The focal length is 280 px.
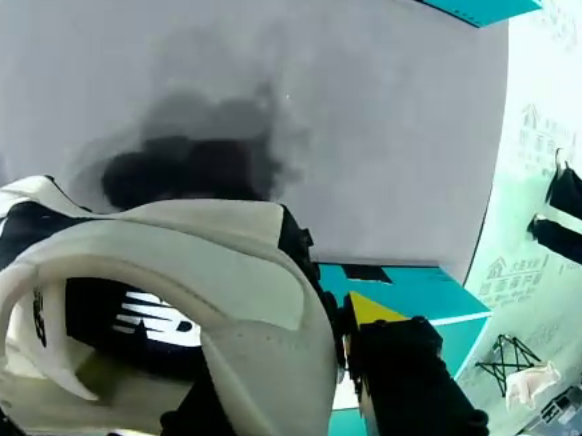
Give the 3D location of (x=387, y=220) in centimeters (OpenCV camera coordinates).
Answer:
(13.3, 0.5, 37.7)

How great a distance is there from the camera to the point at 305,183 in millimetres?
351

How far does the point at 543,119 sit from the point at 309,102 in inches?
71.02

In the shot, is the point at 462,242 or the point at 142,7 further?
the point at 462,242

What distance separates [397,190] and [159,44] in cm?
36.9

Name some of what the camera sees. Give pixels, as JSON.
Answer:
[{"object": "shoe", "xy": [159, 327]}]

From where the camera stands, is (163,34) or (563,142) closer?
(163,34)

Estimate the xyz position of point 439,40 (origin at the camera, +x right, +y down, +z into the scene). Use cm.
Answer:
(20.5, -24.8, 30.0)

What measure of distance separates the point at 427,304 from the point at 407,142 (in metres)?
0.212

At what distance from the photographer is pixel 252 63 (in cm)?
29.8

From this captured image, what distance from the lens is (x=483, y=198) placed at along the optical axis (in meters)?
0.382

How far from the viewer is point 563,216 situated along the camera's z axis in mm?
1397

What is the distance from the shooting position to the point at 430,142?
0.347 m

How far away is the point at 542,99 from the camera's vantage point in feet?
3.640

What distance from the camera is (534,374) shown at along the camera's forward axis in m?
1.318

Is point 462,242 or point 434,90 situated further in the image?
point 462,242

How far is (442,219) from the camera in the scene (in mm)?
386

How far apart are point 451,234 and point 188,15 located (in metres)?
0.492
